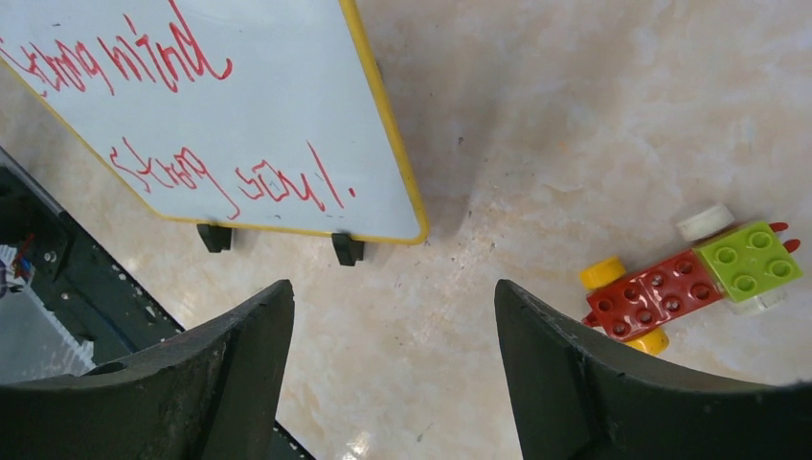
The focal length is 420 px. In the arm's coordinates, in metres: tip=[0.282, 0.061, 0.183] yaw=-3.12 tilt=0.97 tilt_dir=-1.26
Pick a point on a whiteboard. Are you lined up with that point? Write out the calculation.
Whiteboard: at (288, 115)
Going straight down, the gripper lands at: (488, 270)
Gap right in the picture ≈ -0.095 m
Gap up in the picture ≈ 0.094 m
Picture right, in the arm's axes = (cos(yaw), sin(yaw)) = (cos(-3.12), sin(-3.12)) = (-1.000, -0.022)
Picture up, in the arm's axes = (-sin(yaw), cos(yaw)) = (0.022, -1.000)
Move = gap right * picture right + gap up * picture up = -0.095 * (-1.000, -0.022) + 0.094 * (0.022, -1.000) = (0.097, -0.092) m
New position = tip + move = (0.282, 0.061) + (0.097, -0.092) = (0.379, -0.031) m
Distance to move = sqrt(0.097^2 + (-0.092)^2) = 0.134 m
Lined up (within 0.02 m)? 0.134 >= 0.02, so no
